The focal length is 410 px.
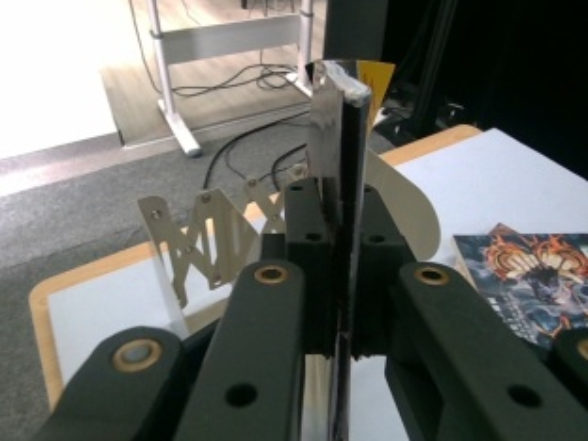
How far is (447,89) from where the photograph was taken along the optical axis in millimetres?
1771

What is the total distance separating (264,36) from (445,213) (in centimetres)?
170.7

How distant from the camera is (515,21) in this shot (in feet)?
4.661

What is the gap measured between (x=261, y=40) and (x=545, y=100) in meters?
1.289

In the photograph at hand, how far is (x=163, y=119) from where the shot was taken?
198.5 centimetres

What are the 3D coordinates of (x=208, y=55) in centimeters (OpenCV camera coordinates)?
(-40.3, -77.6, 192.2)

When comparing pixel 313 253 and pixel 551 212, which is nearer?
pixel 313 253

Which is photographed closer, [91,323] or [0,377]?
[91,323]

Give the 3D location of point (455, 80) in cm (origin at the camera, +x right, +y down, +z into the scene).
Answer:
(69.9, -60.9, 175.1)

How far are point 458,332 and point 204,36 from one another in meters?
2.030

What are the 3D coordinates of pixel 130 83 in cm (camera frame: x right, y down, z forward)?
(-89.3, -74.9, 224.5)

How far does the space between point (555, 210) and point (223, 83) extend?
2.019m

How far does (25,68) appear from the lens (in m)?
1.446

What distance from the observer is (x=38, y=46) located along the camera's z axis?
1427mm

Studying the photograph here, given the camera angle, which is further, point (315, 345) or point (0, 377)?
point (0, 377)

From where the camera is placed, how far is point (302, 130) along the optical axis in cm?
196.7

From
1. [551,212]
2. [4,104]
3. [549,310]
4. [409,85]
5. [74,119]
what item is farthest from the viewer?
[409,85]

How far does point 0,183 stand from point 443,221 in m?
1.697

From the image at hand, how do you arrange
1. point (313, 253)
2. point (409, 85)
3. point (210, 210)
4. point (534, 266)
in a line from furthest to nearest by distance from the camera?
point (409, 85) > point (534, 266) > point (210, 210) > point (313, 253)

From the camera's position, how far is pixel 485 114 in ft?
5.584

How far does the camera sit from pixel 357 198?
0.240ft

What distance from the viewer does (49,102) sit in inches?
61.37

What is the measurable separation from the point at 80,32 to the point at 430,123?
1.466m
